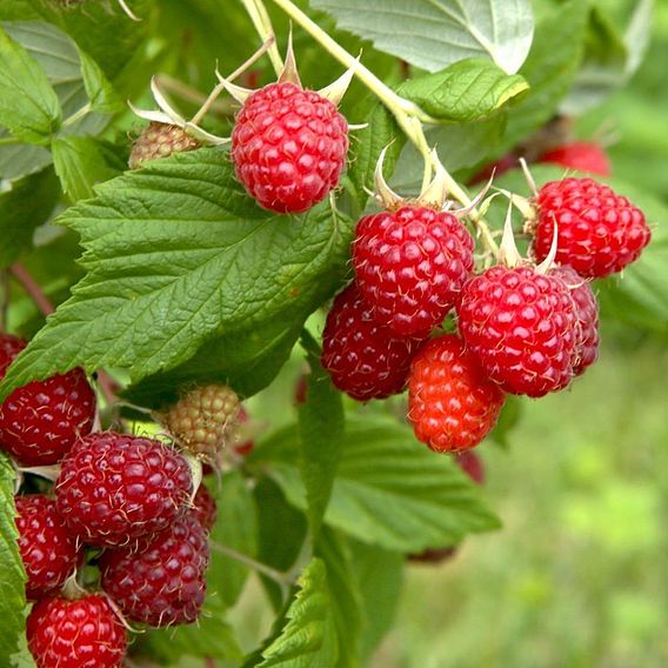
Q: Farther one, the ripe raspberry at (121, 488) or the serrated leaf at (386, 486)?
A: serrated leaf
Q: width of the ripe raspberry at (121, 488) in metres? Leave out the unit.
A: 0.021
